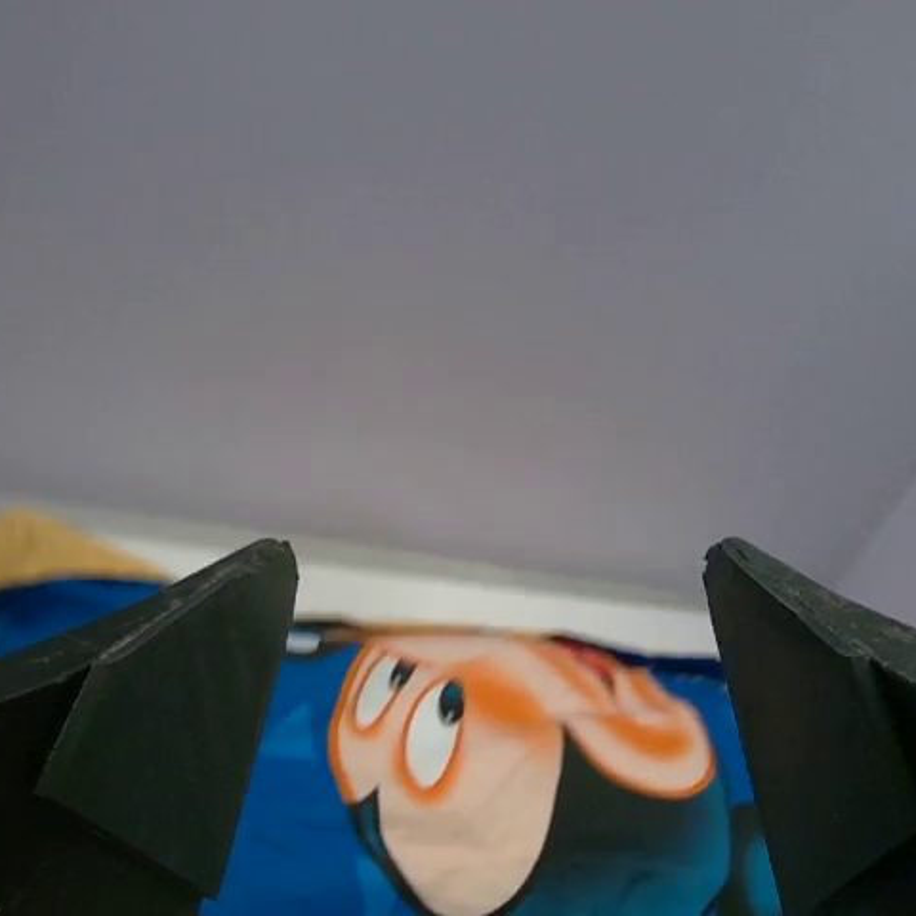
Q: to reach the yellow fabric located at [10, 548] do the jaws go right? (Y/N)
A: N
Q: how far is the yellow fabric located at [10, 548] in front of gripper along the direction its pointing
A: 16.9 cm.
